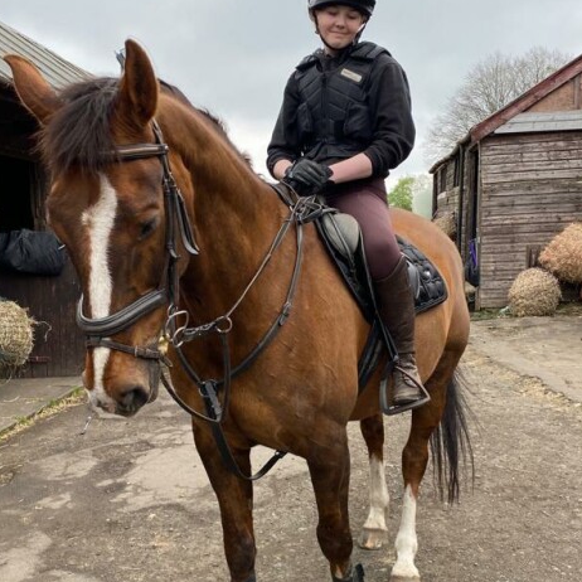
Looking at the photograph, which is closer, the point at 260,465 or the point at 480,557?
the point at 480,557

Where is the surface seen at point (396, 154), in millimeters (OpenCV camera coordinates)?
(440, -571, 2562)

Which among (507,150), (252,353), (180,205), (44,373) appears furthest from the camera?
(507,150)

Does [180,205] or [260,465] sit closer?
[180,205]

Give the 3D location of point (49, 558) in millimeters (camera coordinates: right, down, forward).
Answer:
(-1310, 1453, 3151)

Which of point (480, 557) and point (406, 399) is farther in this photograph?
point (480, 557)

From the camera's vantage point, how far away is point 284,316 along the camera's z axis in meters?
2.04

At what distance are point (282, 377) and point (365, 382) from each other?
2.17ft

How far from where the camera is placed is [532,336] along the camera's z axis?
1001cm

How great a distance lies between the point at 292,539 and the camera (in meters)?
3.30

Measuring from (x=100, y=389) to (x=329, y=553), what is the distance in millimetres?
1302

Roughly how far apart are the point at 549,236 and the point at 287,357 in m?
12.6

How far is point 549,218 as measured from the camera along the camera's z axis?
1315 cm

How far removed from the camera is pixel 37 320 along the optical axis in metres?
7.22

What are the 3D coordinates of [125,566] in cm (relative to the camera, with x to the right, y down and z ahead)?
(-87, 144, 306)

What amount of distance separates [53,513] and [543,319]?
1040 centimetres

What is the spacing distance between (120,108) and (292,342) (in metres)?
0.92

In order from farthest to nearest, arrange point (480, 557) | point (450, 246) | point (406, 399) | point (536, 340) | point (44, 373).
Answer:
point (536, 340)
point (44, 373)
point (450, 246)
point (480, 557)
point (406, 399)

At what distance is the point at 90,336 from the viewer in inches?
58.5

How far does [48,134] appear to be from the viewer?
1.56 meters

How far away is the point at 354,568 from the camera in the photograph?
7.91 feet

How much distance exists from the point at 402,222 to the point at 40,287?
207 inches

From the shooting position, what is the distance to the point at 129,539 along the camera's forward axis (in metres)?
3.34
